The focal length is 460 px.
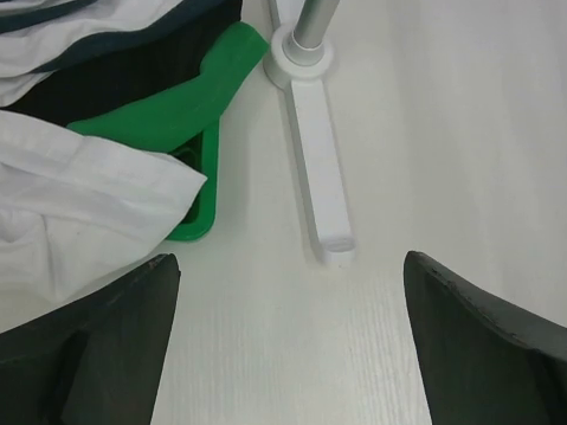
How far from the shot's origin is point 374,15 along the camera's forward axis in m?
0.446

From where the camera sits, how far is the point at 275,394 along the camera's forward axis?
0.351 m

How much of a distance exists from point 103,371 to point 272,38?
0.348m

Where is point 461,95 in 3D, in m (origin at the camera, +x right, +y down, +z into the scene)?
(0.171, -0.113, 0.440)

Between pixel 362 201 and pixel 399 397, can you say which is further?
pixel 362 201

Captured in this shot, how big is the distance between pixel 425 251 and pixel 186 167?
220mm

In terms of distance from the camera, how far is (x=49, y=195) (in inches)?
11.16

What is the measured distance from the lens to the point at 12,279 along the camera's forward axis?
11.03 inches

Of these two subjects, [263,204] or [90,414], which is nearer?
[90,414]

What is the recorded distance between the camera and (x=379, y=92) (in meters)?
0.426

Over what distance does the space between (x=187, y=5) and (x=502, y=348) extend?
0.979 ft

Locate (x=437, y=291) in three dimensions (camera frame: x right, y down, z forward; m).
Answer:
(0.038, 0.020, 0.114)

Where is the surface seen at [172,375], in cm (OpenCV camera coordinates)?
(-8.2, 12.0, 34.2)

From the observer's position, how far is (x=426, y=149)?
42.1 cm

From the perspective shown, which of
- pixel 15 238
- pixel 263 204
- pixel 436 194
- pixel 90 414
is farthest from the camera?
pixel 436 194

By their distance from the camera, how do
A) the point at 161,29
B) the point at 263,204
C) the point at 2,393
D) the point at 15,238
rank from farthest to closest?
the point at 263,204 → the point at 161,29 → the point at 15,238 → the point at 2,393

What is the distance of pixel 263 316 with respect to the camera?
0.363m

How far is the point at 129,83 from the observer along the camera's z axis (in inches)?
12.52

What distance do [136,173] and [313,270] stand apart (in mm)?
162

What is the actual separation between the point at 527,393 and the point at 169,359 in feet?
1.020

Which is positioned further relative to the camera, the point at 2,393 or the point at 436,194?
the point at 436,194

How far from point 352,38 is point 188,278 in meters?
0.268

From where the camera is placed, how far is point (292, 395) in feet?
1.157
